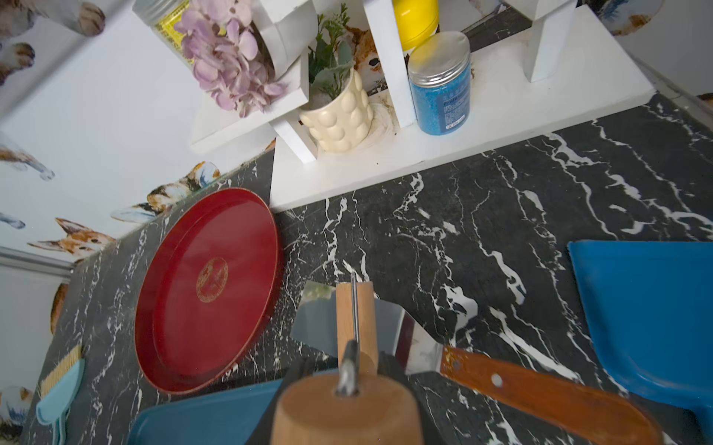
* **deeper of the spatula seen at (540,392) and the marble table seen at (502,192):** the marble table
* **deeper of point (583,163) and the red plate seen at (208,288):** the red plate seen at (208,288)
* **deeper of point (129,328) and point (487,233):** point (129,328)
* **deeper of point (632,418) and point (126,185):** point (126,185)
